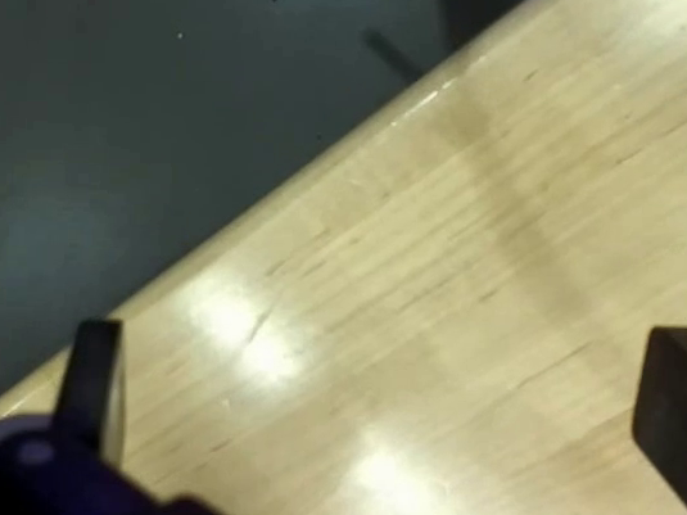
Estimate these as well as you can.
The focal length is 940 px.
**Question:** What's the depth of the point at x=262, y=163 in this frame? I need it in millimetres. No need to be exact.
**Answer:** I'd say 1317mm.

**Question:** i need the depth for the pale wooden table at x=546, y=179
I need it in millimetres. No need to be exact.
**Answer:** 253mm or so.

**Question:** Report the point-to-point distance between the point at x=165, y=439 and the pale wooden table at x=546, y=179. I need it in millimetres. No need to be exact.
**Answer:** It's about 138mm.

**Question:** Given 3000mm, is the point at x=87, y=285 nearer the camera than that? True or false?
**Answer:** True

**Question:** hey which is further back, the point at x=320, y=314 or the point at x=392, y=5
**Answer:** That would be the point at x=392, y=5.

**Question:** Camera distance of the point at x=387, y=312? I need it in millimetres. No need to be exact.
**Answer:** Its depth is about 268mm.

